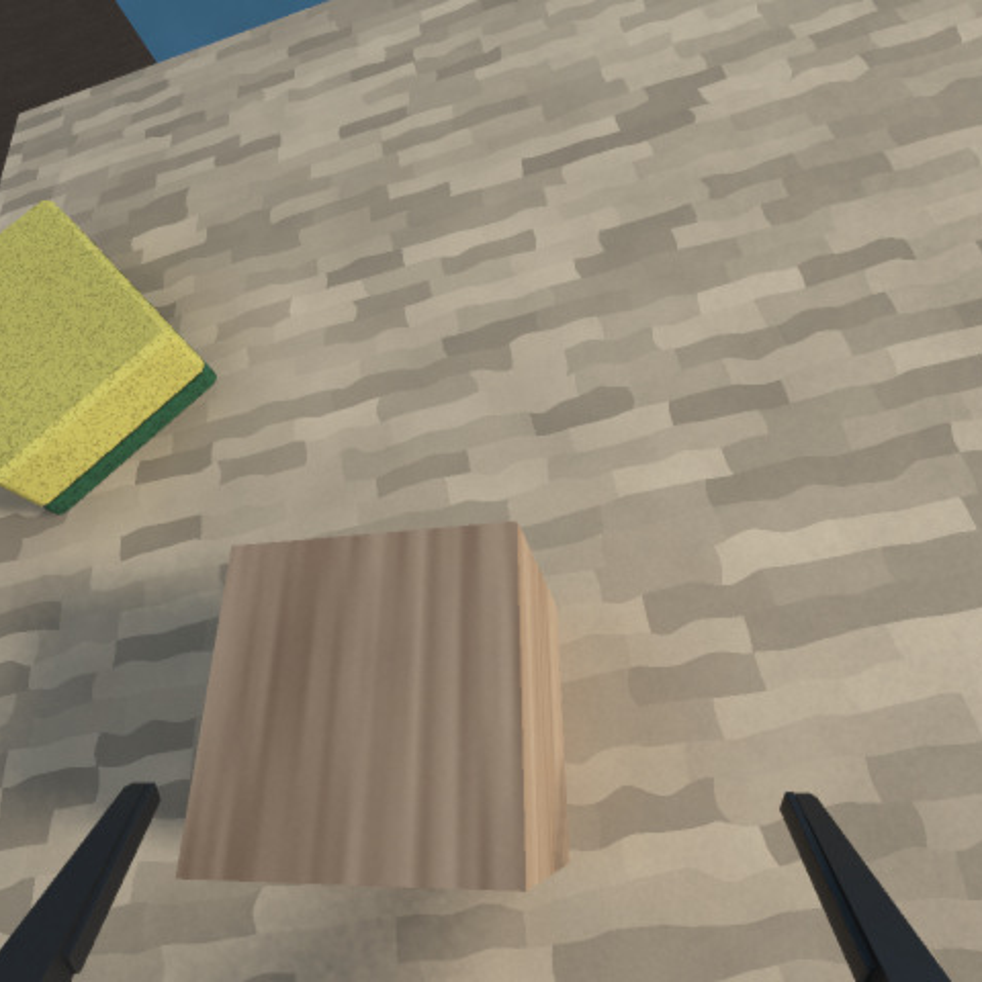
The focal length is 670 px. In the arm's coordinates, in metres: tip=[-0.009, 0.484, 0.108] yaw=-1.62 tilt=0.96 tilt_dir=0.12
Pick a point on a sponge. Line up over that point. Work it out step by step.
Sponge: pixel (52, 359)
Going straight down, the gripper lands at: (515, 798)
Error right in the picture: about -0.132 m
Error up in the picture: about 0.117 m
Picture right, in the arm's axes = (cos(yaw), sin(yaw)) = (cos(-1.62), sin(-1.62)) = (-0.049, -0.999)
Picture up, in the arm's axes = (-sin(yaw), cos(yaw)) = (0.999, -0.049)
Move = error right * picture right + error up * picture up = -0.132 * (-0.049, -0.999) + 0.117 * (0.999, -0.049) = (0.123, 0.126) m
Target = tip + move = (-0.009, 0.484) + (0.123, 0.126) = (0.114, 0.610) m
Length of the move = sqrt(0.123^2 + 0.126^2) = 0.176 m
Lined up to begin with (within 0.02 m)? 0.176 >= 0.02, so no
